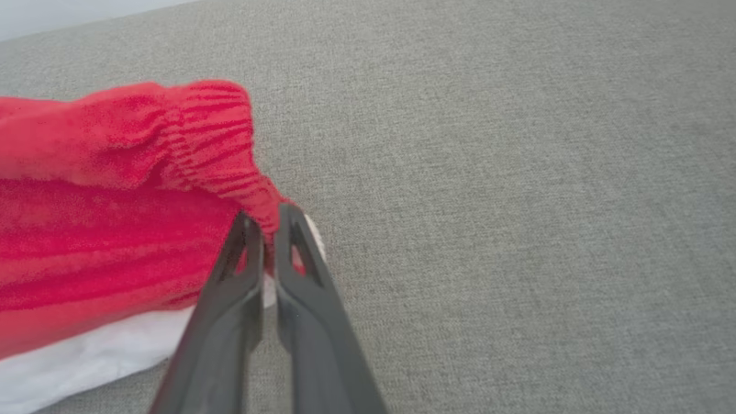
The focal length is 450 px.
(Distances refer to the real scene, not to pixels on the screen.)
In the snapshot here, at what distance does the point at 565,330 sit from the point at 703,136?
0.12m

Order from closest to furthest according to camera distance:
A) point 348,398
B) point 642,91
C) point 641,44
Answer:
point 348,398
point 642,91
point 641,44

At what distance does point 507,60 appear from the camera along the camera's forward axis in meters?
0.25

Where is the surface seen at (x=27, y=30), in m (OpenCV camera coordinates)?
(-0.412, -0.213, 0.467)

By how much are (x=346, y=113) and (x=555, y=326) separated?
127 millimetres

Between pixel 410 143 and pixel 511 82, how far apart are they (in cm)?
6.8

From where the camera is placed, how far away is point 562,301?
175 mm

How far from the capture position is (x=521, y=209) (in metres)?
0.20

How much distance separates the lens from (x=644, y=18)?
0.915ft

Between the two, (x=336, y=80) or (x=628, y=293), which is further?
(x=336, y=80)

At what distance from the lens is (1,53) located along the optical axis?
304mm

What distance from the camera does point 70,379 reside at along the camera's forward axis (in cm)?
14.0

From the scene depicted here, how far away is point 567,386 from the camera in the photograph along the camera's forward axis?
0.16 m

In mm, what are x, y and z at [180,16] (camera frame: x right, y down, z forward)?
(-143, -146, 317)

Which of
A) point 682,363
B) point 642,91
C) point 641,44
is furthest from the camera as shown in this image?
point 641,44

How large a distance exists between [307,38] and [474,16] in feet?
0.34

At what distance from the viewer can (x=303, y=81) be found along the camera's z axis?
0.24 metres

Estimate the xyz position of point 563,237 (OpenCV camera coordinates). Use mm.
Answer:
(73, 11, 189)

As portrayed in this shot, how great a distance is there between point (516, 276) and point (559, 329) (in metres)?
0.02

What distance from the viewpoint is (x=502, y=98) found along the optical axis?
234mm

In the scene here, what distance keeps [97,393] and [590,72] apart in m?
0.27

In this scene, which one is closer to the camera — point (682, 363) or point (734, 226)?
point (682, 363)

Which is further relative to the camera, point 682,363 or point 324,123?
point 324,123
